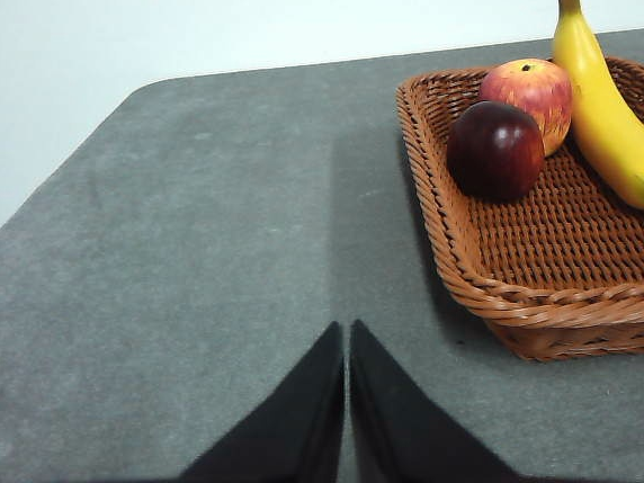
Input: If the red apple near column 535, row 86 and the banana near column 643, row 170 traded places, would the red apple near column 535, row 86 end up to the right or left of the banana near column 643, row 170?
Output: right
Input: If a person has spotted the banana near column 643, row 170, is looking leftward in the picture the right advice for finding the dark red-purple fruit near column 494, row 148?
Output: yes
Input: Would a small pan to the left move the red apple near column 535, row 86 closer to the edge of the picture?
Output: yes
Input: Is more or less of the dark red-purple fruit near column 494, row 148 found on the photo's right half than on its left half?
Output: more
